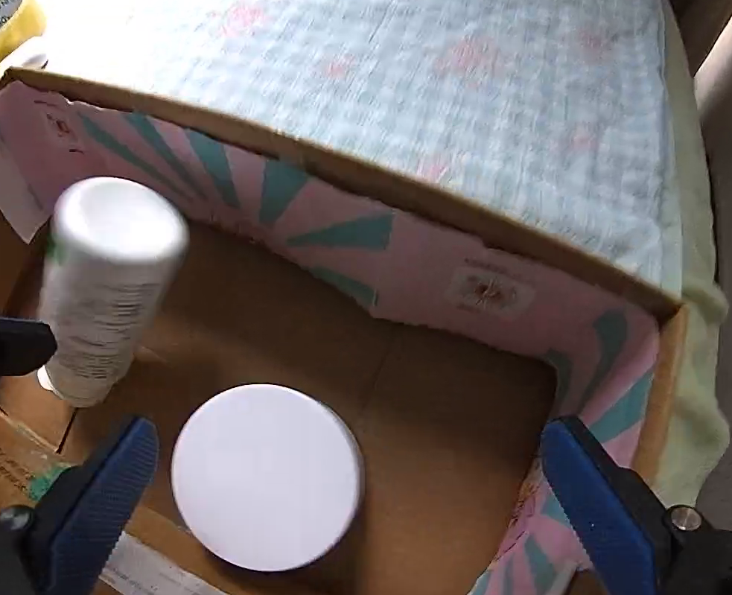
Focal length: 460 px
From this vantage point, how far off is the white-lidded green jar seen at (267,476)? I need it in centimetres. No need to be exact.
I'd say 15 centimetres.
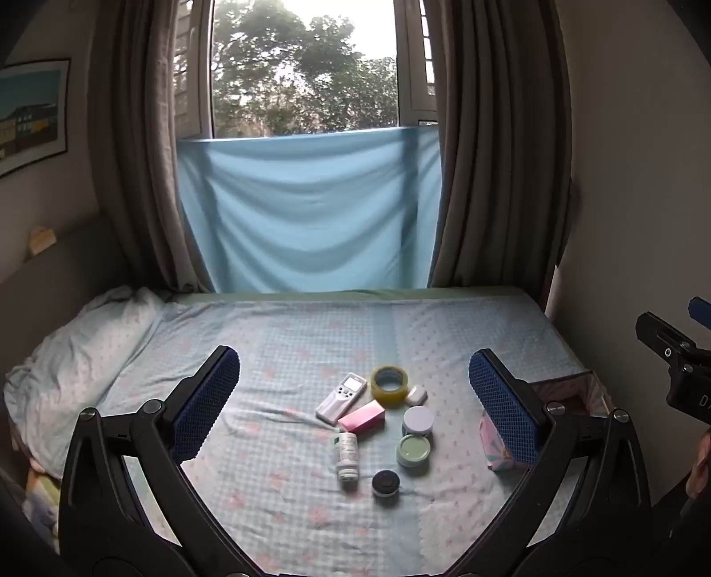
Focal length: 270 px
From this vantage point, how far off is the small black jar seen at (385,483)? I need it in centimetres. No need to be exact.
I'd say 41 centimetres.
